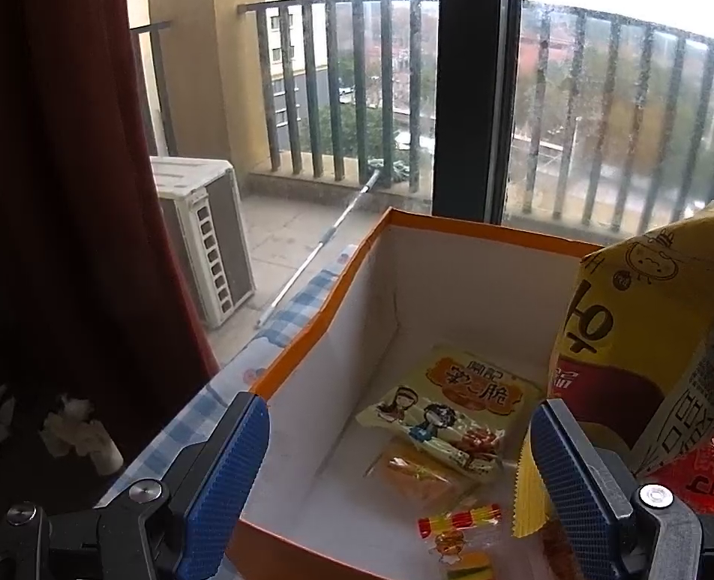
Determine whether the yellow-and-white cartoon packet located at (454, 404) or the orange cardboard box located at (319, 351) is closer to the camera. the orange cardboard box
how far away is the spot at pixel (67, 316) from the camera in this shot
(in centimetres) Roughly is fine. 69 cm
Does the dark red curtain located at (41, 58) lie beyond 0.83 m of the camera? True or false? false
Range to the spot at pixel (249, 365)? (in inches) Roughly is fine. 14 in
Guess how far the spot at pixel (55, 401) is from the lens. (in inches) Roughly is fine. 45 in
